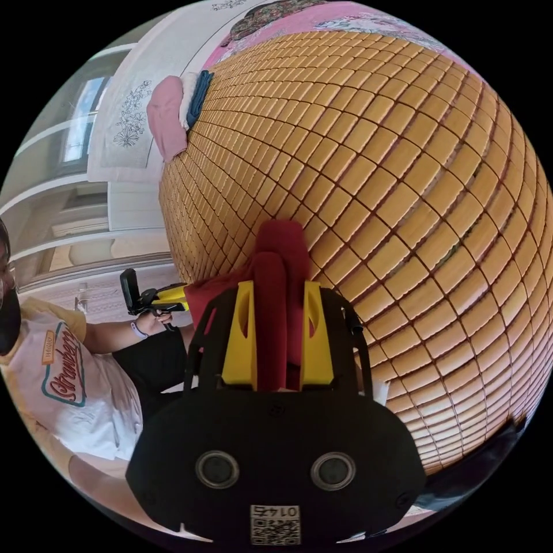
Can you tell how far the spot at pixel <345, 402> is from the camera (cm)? Approx. 4.4 cm.
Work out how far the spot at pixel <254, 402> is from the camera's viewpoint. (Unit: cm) Approx. 4.6 cm.
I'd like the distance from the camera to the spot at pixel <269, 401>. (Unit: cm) Approx. 4.6 cm.
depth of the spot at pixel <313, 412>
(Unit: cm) Approx. 4.2 cm.
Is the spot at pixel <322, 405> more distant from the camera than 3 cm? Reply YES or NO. YES.
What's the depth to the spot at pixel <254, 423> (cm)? Approx. 4.0 cm.
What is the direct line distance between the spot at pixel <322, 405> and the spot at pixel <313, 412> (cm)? Approx. 0.4 cm.
